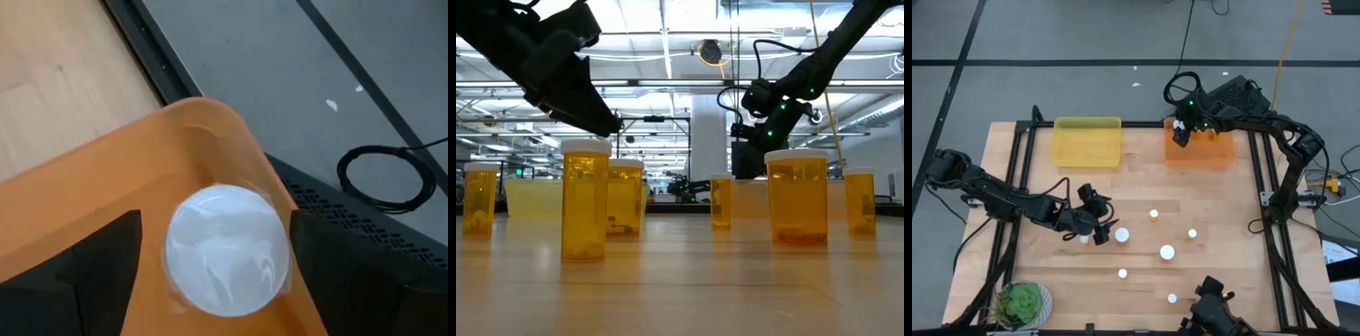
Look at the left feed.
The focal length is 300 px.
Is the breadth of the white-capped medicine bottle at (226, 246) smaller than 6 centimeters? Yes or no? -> Yes.
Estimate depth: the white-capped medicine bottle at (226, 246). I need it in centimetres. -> 10.3
